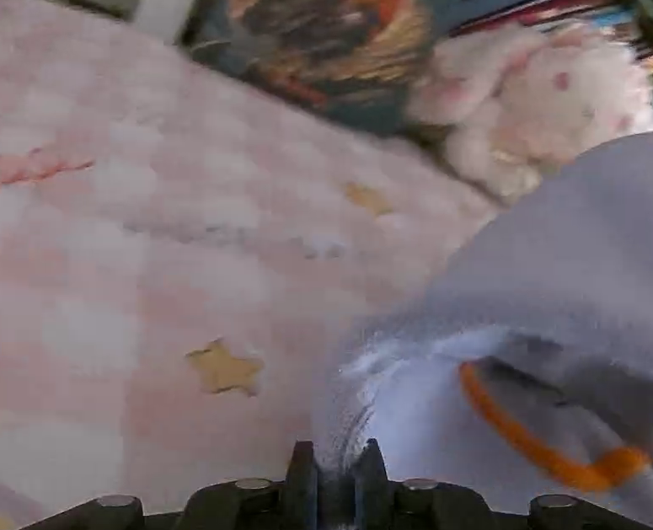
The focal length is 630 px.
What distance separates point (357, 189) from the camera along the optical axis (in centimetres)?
39.1

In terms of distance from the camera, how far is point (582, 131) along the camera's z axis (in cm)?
47.1

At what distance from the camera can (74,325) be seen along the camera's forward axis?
0.190m

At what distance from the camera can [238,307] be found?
0.238 m

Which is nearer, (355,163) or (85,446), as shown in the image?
(85,446)

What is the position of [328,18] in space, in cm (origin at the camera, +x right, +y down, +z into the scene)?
(0.1, -17.9, 43.5)

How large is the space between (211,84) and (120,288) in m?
0.247

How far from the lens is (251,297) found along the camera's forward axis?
0.248 meters

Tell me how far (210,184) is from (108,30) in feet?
0.686

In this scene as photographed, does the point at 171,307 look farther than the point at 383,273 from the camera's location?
No

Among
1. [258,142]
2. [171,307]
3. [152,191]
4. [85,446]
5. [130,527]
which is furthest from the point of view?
[258,142]

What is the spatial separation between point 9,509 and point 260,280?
0.491 ft

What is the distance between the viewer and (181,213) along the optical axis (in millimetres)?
272

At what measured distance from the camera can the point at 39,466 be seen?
0.473 feet

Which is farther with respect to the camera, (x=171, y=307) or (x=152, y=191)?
(x=152, y=191)

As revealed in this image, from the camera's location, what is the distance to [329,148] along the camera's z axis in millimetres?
425

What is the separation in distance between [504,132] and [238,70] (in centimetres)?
21.4

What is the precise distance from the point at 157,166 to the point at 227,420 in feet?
0.500

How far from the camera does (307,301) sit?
0.265 metres

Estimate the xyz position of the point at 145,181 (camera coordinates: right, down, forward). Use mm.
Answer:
(-83, -39, 279)

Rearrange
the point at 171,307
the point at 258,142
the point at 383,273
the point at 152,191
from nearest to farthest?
the point at 171,307 → the point at 152,191 → the point at 383,273 → the point at 258,142

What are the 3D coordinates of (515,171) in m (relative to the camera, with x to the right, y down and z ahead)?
(0.152, -0.077, 0.492)

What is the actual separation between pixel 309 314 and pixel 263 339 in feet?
0.109
